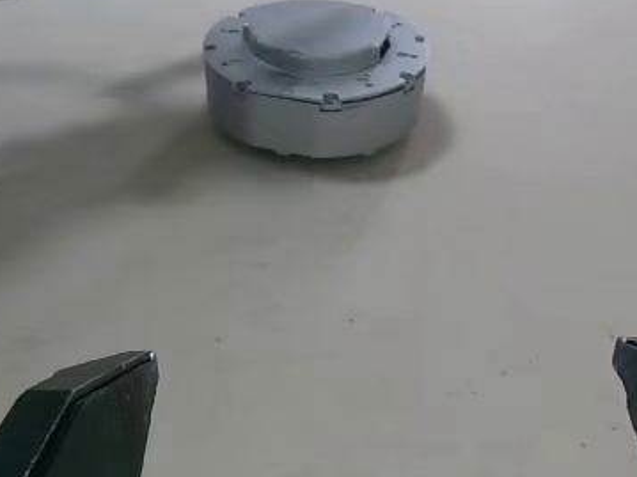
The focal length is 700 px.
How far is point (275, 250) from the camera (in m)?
0.261
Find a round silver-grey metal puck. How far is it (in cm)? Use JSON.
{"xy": [311, 78], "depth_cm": 29.2}
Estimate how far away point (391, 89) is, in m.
0.291
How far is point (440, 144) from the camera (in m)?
0.322
